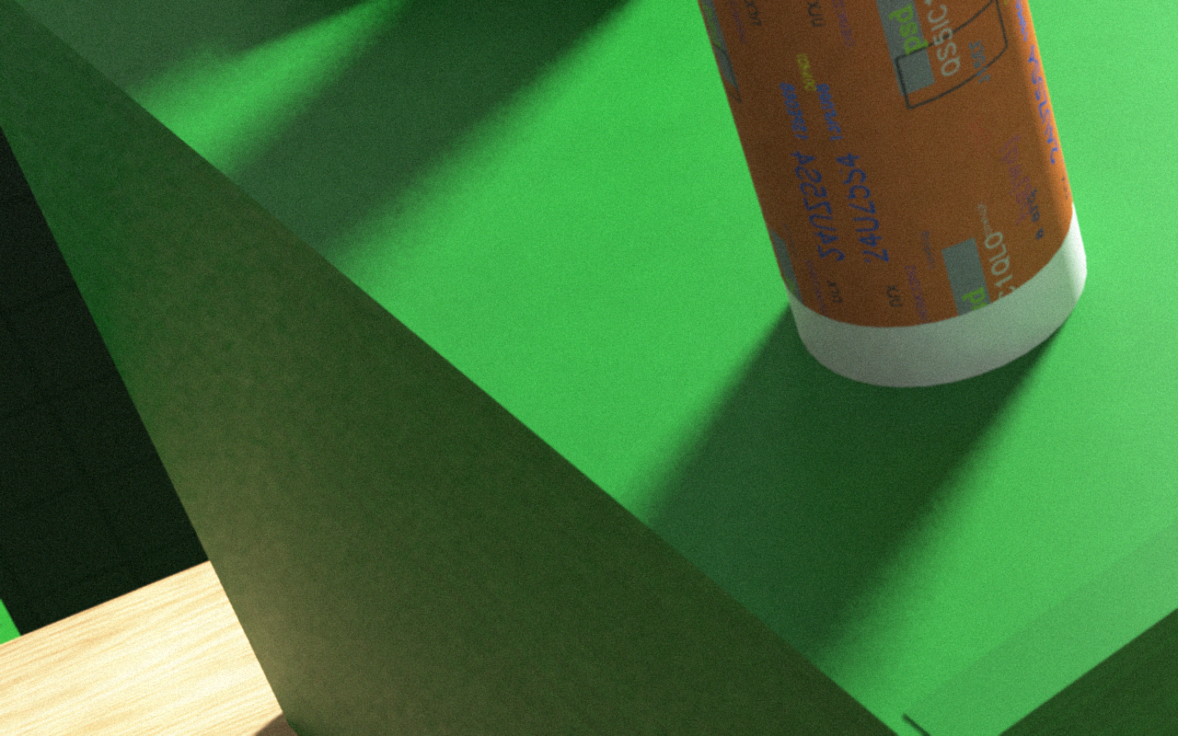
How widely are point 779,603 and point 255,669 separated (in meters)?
0.585

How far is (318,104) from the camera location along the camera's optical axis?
0.734m

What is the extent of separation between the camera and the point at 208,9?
2.571 feet

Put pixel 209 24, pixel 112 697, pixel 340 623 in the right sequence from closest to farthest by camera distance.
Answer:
pixel 209 24, pixel 340 623, pixel 112 697

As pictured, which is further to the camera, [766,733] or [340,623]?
[340,623]

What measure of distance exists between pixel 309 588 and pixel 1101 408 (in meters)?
0.387

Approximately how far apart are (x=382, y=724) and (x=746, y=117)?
404mm

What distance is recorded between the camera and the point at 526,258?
0.662 meters

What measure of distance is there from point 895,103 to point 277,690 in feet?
1.851

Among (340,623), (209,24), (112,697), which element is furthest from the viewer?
(112,697)

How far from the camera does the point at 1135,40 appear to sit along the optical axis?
662mm

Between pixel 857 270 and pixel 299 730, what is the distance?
1.767 feet

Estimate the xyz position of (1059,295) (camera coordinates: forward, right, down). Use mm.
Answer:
(593, 90, -14)

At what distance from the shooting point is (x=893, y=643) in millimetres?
542

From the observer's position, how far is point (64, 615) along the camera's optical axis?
1609 mm

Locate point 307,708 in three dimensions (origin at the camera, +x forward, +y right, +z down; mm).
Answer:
(1036, -94, 113)

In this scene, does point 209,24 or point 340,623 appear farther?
point 340,623

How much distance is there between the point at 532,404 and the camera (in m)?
0.623

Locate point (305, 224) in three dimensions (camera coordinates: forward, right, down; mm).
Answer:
(696, -63, -32)

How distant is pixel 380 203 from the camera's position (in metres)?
0.694

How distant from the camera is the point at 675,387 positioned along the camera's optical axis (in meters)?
0.614

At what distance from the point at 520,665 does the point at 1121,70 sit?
20.2 centimetres

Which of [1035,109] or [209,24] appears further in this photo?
[209,24]
